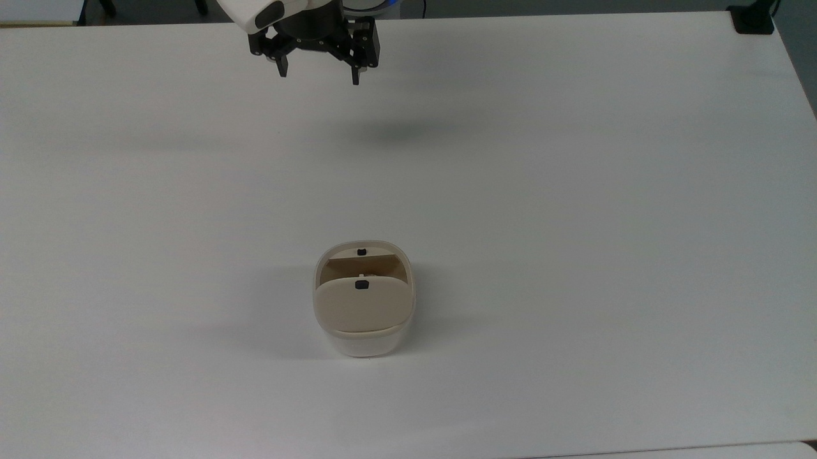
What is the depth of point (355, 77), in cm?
71.4
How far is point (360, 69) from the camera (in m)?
0.703
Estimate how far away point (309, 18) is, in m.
0.581
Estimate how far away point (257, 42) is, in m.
0.663
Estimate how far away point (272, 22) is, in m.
0.639
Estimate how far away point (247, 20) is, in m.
0.528
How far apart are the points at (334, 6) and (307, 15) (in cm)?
3.4
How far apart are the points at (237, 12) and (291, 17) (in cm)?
7.0
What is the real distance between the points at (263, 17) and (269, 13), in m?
0.006
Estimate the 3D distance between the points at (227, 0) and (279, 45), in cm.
13.8
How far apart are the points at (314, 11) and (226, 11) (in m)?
0.087
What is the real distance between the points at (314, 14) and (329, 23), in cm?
2.7
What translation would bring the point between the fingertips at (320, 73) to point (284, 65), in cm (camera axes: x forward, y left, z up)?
-1.0, 4.3, 0.8
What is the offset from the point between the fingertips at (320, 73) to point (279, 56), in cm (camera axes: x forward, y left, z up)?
-4.5, 4.1, 0.8
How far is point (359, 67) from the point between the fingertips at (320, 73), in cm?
6.3
